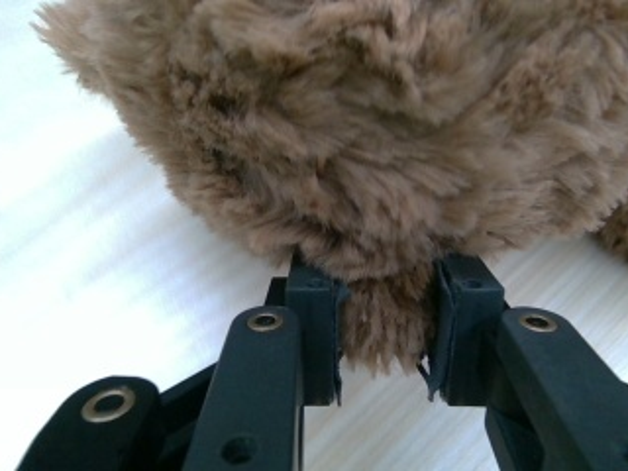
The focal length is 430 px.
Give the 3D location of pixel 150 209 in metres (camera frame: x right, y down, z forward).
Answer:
(-0.068, -0.011, 0.181)

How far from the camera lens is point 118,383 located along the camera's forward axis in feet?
0.211

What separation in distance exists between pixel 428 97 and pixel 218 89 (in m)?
0.039

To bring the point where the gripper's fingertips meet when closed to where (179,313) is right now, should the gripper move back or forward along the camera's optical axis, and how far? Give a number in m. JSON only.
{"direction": "forward", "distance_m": 0.044}

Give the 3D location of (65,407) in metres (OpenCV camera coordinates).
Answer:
(-0.034, 0.023, 0.060)

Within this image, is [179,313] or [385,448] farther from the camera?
[179,313]

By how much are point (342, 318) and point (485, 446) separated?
78 mm

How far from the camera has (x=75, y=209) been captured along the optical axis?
183mm

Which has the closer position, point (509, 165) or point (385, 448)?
point (509, 165)

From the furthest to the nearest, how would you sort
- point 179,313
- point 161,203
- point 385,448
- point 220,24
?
point 161,203
point 179,313
point 385,448
point 220,24

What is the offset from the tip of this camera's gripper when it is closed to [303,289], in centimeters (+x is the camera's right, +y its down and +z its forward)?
(-1.8, 0.3, -3.2)

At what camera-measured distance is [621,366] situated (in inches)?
5.44

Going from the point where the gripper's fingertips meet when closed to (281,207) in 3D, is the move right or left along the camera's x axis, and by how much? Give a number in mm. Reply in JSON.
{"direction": "left", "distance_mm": 23}

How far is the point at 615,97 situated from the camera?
0.079 metres

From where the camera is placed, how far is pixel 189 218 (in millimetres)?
178

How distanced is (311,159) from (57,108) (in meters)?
0.188

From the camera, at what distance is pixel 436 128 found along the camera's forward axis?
79 mm

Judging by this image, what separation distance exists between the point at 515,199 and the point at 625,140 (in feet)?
0.084

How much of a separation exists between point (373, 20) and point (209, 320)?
0.117 meters

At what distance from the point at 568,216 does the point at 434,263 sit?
0.032 m

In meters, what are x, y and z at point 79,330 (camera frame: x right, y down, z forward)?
(-0.083, 0.034, 0.156)

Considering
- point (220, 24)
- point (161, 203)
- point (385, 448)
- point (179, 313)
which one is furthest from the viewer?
point (161, 203)

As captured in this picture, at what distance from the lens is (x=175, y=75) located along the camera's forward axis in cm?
8.2

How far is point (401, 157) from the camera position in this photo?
0.265 ft

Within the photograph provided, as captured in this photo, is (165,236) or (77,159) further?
(77,159)

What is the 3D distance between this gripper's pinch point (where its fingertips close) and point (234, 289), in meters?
0.067

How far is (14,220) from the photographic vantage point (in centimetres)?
18.2
